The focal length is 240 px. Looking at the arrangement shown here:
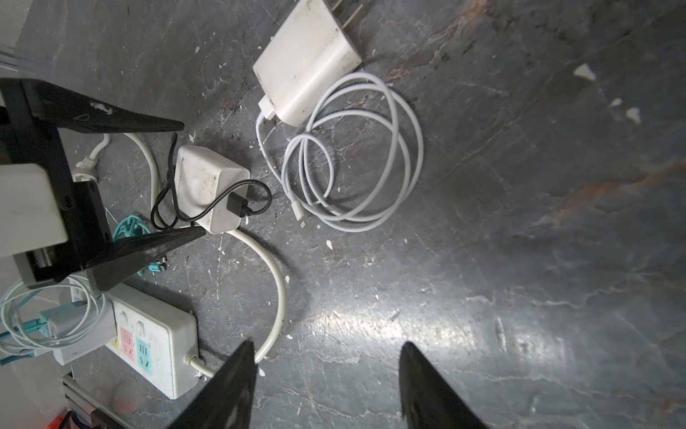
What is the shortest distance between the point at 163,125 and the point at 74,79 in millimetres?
351

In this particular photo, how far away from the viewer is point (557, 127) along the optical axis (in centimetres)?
10.9

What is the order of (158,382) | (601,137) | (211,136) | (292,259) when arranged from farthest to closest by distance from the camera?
(158,382) → (211,136) → (292,259) → (601,137)

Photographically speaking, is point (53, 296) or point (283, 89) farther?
point (53, 296)

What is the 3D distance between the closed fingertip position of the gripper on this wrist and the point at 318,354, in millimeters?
110

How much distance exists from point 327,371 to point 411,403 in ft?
0.410

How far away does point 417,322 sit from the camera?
0.490ft

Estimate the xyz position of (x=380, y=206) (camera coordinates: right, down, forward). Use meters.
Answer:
(0.034, -0.004, 0.154)

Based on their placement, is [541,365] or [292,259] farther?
[292,259]

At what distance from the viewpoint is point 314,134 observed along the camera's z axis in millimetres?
174

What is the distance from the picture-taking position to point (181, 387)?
0.257 m

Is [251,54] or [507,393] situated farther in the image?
[251,54]

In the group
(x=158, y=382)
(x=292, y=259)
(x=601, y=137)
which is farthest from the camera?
(x=158, y=382)

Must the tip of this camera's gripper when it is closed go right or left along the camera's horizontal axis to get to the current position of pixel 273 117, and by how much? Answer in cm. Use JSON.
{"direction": "left", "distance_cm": 3.9}

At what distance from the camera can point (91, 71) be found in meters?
0.342

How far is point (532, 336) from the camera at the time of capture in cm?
12.1

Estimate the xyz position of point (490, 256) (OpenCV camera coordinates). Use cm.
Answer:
(8.6, 2.1, 12.7)

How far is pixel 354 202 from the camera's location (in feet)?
0.534

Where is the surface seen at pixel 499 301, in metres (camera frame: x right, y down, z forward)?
(0.091, 0.043, 0.127)

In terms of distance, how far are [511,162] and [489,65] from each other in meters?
0.047

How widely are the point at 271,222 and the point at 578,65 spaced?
0.644ft

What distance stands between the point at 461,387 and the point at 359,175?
13.3 centimetres

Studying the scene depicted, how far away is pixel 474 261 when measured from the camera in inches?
5.15

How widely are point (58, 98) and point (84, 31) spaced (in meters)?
0.311

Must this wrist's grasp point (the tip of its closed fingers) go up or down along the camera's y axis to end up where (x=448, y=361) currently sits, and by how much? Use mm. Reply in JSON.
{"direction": "down", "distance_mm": 32}

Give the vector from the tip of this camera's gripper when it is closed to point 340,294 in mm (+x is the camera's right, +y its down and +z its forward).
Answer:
(10, 5, 80)

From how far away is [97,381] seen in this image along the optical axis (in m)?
0.466
